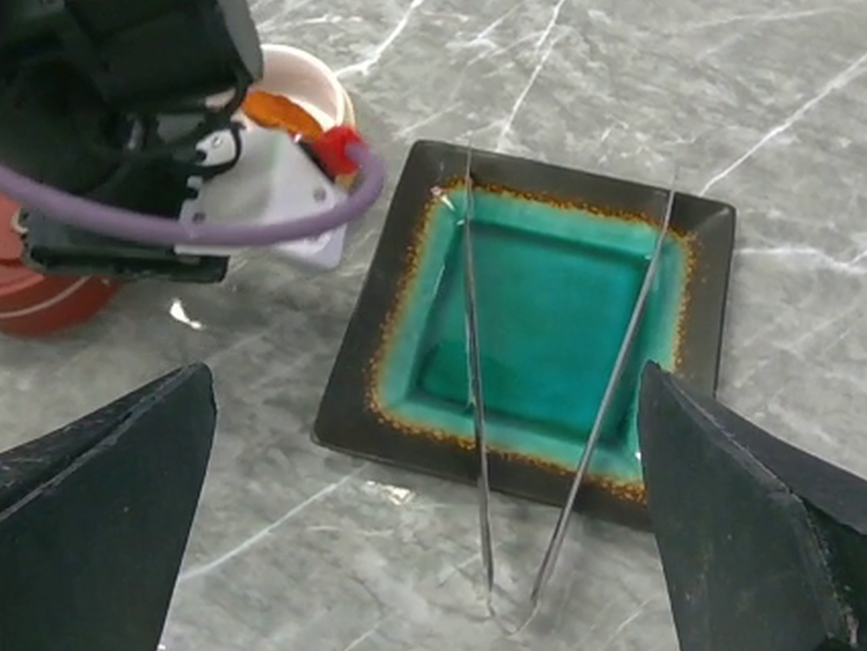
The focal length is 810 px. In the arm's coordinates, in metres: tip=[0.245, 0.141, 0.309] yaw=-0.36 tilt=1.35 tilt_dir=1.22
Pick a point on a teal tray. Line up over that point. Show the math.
Teal tray: at (564, 237)
Where the gripper would land: (467, 583)
Error right in the image ≈ 0.060 m
Error up in the image ≈ 0.200 m
Image right, in the arm's axes = (cos(yaw), sin(yaw)) = (cos(-0.36), sin(-0.36)) = (0.936, -0.352)
Image up, in the arm's axes = (-sin(yaw), cos(yaw)) = (0.352, 0.936)
Move = error right × image right + error up × image up = 0.060 × (0.936, -0.352) + 0.200 × (0.352, 0.936) = (0.127, 0.166) m
Goal = tip + move = (0.245, 0.141) + (0.127, 0.166) = (0.372, 0.307) m
Distance to move = √(0.127² + 0.166²) = 0.209 m
Lined up to begin with (within 0.02 m)? 0.209 ≥ 0.02, so no
